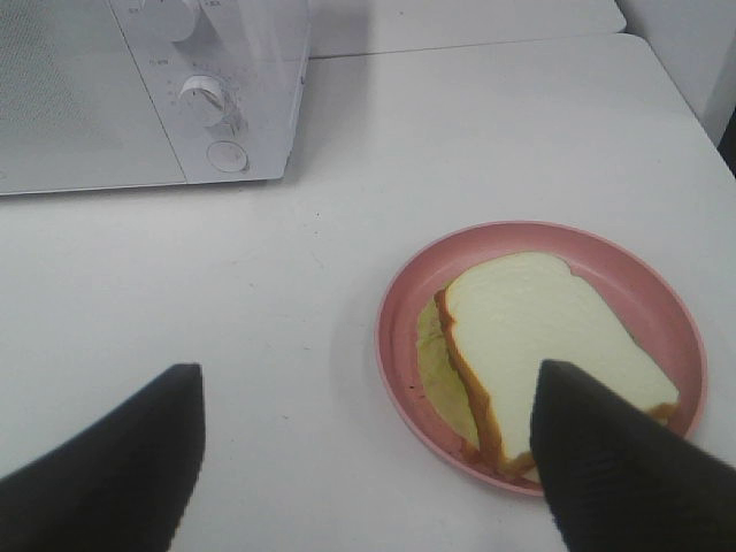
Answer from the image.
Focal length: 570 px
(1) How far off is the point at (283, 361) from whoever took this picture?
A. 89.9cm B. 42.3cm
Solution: B
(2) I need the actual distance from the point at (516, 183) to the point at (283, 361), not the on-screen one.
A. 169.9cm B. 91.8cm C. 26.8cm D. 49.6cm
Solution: C
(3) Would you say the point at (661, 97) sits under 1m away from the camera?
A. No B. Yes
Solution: B
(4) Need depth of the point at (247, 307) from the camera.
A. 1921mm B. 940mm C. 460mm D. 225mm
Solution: C
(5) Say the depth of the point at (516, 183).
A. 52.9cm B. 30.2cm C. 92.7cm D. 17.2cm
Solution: A
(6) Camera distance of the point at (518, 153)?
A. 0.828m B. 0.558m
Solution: B
